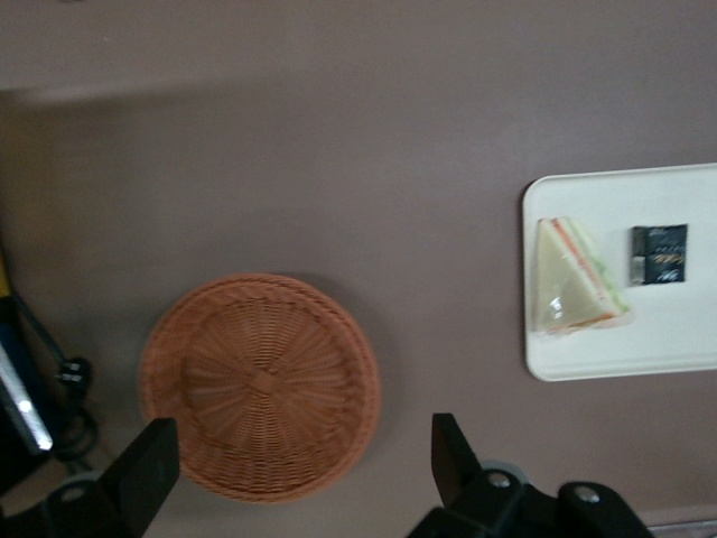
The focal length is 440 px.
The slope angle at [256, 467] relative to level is 41 deg.
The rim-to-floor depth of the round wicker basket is 5 centimetres.
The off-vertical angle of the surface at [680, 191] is 90 deg.
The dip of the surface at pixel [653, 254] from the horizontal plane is 8 deg.
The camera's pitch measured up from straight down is 7 deg.
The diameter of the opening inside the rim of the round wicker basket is 27 centimetres.
